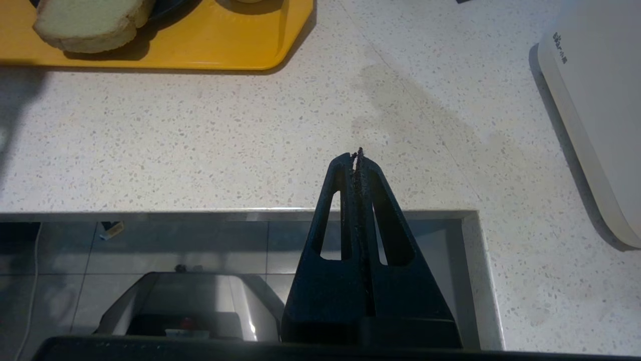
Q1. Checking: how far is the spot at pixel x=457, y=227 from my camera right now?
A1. 304 millimetres

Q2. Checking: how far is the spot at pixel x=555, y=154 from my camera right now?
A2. 310 millimetres

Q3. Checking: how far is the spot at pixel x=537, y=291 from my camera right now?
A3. 263 millimetres

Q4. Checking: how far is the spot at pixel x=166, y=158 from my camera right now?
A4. 302 millimetres

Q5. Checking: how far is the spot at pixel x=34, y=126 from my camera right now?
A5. 313 millimetres

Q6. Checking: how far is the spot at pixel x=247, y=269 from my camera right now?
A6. 1093 millimetres

